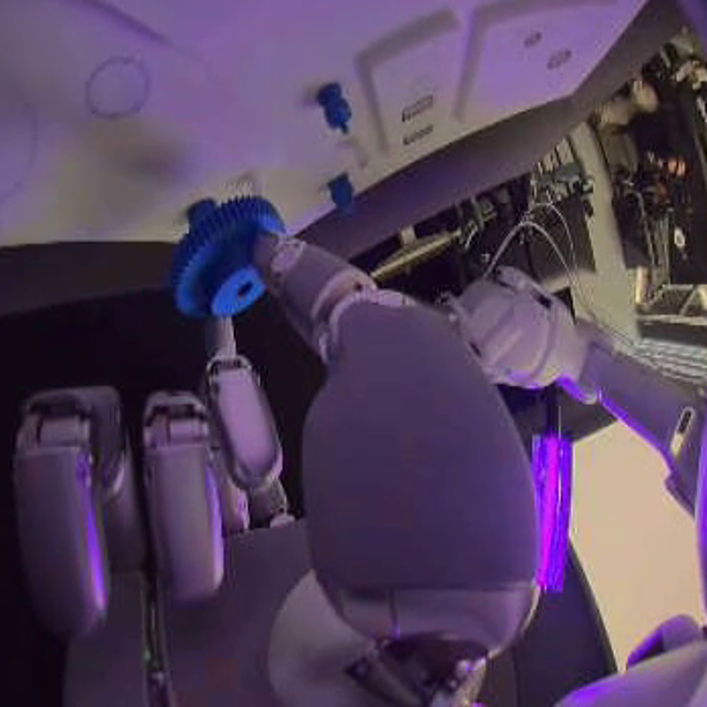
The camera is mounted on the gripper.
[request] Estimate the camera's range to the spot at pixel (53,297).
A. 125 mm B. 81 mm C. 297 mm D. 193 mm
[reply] A
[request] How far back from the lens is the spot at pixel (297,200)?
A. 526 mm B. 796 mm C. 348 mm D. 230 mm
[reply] D
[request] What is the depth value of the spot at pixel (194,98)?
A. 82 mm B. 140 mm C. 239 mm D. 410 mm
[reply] A
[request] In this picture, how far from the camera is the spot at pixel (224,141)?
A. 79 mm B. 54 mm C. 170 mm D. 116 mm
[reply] D
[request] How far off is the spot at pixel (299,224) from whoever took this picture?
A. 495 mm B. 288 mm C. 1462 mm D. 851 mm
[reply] B
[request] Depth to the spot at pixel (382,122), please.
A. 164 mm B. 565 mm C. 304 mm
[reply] A
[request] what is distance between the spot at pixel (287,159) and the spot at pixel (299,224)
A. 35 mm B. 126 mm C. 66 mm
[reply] B
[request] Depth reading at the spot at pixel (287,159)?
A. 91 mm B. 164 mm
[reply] B
